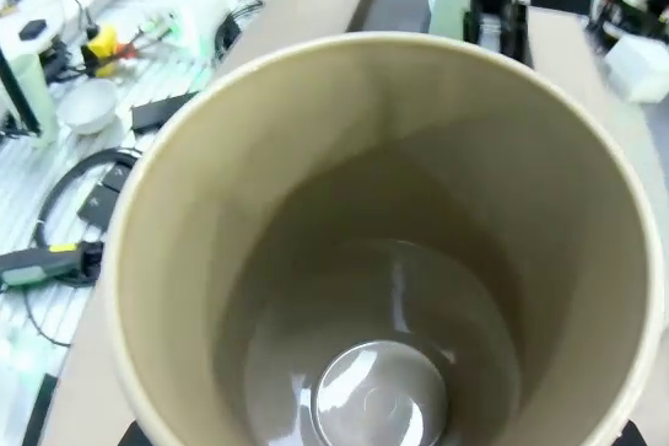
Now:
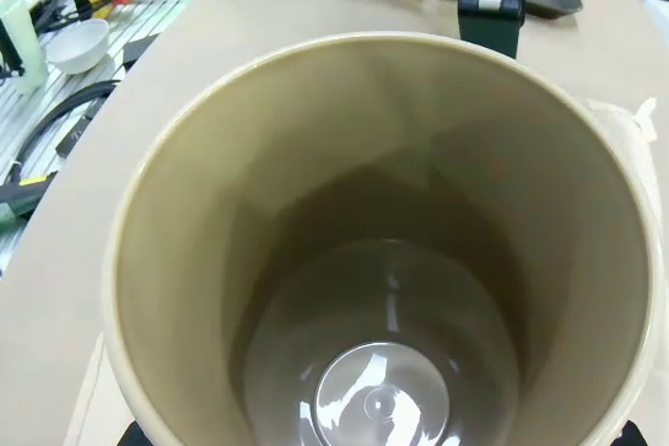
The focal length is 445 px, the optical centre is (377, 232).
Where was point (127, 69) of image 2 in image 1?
[137, 135]
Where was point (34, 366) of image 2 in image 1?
[109, 428]
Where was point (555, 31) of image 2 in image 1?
hidden
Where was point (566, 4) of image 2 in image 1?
hidden
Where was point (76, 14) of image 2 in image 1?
[84, 66]
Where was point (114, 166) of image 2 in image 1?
hidden
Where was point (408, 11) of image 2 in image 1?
hidden
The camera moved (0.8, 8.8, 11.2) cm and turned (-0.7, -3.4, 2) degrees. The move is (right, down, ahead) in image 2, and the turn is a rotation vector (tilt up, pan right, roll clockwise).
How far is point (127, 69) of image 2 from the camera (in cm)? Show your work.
In image 1: (137, 135)
Lens distortion: too large to triangulate
Depth by eye ≈ 56.9 cm
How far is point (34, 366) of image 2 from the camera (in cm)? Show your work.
In image 1: (109, 428)
Lens distortion: too large to triangulate
Depth by eye ≈ 21.0 cm
